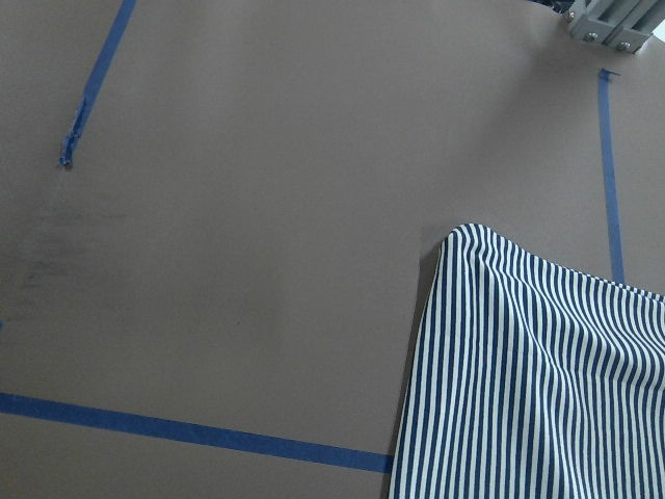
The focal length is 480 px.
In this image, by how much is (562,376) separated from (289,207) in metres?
0.21

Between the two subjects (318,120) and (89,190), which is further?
(318,120)

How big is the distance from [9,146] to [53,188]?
0.04 meters

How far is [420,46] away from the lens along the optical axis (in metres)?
0.40

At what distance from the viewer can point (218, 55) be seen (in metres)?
0.37

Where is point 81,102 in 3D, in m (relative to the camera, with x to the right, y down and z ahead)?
(-0.173, -0.104, 0.333)

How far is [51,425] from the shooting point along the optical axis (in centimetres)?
25.9

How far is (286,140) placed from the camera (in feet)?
1.15

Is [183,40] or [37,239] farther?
[183,40]

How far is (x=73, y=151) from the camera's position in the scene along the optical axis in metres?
0.32

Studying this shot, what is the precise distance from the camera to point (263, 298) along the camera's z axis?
0.997 ft

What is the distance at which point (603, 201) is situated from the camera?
37.7 cm

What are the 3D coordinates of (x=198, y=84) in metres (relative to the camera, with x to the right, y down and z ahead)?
(-0.098, -0.123, 0.354)

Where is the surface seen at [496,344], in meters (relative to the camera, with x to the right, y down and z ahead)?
(0.107, 0.060, 0.316)

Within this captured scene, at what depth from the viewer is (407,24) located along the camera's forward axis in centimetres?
41.1

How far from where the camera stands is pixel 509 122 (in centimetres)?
39.1

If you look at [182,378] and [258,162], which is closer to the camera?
[182,378]

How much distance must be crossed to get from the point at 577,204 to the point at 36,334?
379 mm

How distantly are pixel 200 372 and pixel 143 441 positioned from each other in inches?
1.80

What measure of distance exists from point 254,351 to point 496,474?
162 mm

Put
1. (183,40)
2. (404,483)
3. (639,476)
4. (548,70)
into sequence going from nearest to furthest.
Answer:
(404,483) → (639,476) → (183,40) → (548,70)

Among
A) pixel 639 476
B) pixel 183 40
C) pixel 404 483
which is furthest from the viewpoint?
pixel 183 40

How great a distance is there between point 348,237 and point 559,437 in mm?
183
